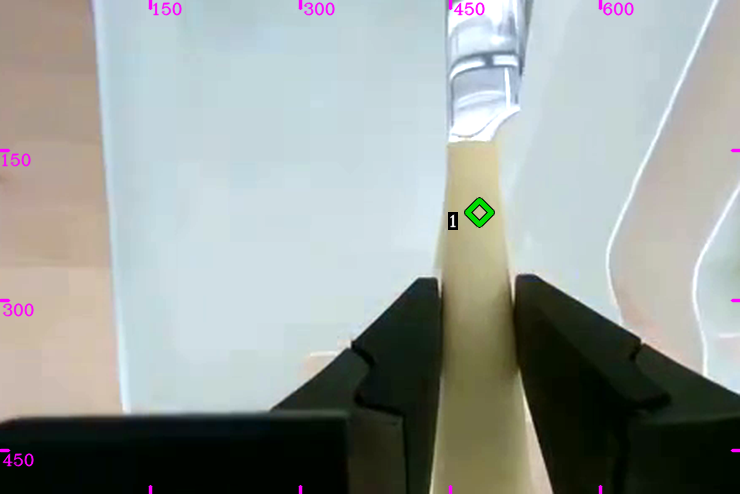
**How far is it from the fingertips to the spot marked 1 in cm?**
1.9 cm

